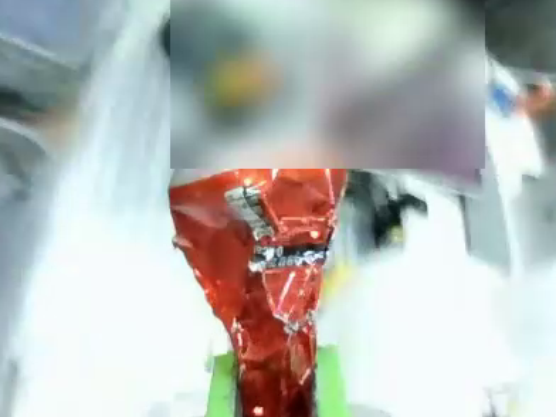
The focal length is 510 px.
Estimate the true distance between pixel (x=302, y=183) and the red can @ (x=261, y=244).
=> It's about 1.9 centimeters.
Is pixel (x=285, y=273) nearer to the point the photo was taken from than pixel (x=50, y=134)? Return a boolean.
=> True
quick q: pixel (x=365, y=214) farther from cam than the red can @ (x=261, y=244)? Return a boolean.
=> True
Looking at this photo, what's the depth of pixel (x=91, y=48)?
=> That's 45.1 centimeters.
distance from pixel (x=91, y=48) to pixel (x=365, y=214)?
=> That's roughly 58.2 centimeters.
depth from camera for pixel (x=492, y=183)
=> I'd say 101.5 centimeters.
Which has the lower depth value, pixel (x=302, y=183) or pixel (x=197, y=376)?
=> Going with pixel (x=302, y=183).
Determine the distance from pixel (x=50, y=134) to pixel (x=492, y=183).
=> Estimated: 86.2 centimeters.
